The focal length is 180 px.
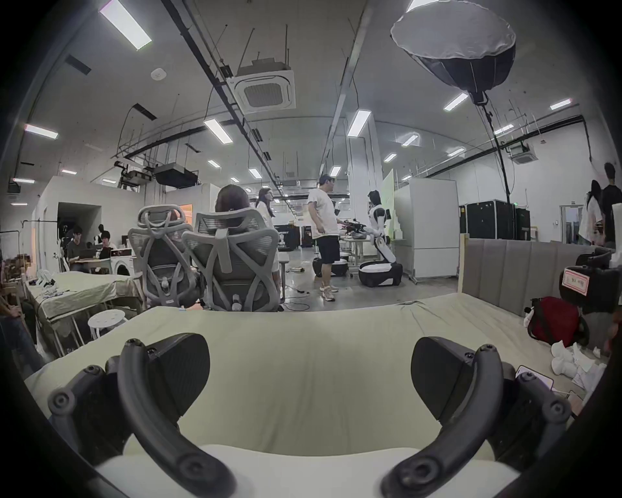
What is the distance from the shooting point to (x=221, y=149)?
19.349 ft

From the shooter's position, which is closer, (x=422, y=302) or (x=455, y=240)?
(x=422, y=302)

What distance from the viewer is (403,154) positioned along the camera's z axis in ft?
20.248

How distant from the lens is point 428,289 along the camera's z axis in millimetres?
2357

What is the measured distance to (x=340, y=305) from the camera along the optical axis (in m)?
2.128

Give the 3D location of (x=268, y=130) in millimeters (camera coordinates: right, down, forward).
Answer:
(-1596, -4408, 5792)

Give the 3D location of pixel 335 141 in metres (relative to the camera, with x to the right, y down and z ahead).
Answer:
(0.897, -4.061, 6.133)

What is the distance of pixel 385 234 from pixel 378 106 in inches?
185.10

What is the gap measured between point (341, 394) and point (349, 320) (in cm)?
44.1

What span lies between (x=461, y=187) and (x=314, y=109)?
20.102ft

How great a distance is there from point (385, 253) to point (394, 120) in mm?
5538

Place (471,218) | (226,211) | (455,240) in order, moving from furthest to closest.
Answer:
(471,218) → (455,240) → (226,211)

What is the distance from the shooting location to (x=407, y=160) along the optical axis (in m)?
6.311

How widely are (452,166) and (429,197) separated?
5.516m

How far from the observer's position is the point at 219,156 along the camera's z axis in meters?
6.211

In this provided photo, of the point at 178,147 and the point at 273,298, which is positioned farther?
the point at 178,147

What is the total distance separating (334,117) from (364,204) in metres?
2.816

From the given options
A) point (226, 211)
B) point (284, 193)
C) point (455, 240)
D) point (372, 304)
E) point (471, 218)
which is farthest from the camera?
point (284, 193)

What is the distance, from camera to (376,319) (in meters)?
0.767

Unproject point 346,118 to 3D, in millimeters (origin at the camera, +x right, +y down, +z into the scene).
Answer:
(1188, -4477, 5182)

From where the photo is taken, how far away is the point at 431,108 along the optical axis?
399.1 centimetres

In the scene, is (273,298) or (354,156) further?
(354,156)

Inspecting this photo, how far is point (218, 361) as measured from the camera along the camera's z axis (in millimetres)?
481
